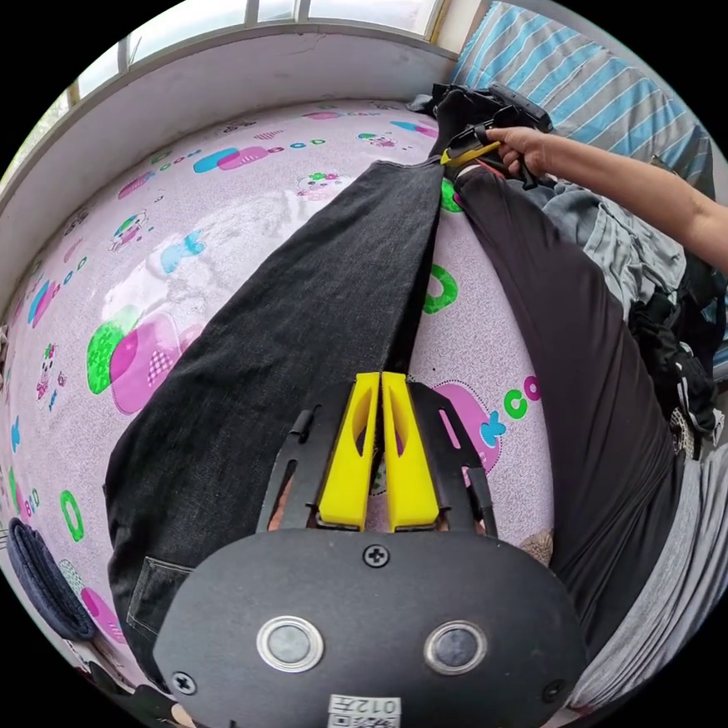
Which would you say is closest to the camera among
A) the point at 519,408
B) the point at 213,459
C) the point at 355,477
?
the point at 355,477

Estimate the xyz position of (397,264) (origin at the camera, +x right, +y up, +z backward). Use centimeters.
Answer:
(3.6, 11.0, -24.6)

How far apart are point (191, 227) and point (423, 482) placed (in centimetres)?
39.4

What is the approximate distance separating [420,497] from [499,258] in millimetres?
322

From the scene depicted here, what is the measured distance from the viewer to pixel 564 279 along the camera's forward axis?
0.623ft

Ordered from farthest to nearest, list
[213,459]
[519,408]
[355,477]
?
[519,408]
[213,459]
[355,477]

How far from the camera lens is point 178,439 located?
0.150 meters

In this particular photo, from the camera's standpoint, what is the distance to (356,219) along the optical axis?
264 mm

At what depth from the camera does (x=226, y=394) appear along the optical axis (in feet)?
0.564

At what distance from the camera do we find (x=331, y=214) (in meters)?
0.259

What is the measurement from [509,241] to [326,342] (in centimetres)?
27.0

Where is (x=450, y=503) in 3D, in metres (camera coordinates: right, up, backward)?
(0.026, -0.042, -0.060)

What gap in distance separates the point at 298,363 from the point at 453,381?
0.474 ft

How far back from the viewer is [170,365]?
18.5 centimetres

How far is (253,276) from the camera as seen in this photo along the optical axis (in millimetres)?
216

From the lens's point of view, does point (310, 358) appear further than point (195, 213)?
No

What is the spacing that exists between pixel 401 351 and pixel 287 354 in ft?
0.333

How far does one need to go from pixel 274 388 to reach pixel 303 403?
0.089 feet

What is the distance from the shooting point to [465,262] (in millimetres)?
276

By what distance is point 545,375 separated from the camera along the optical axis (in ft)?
0.714

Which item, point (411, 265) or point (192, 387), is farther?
point (411, 265)

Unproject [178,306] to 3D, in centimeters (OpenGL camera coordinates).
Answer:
(-20.1, 6.5, -20.7)
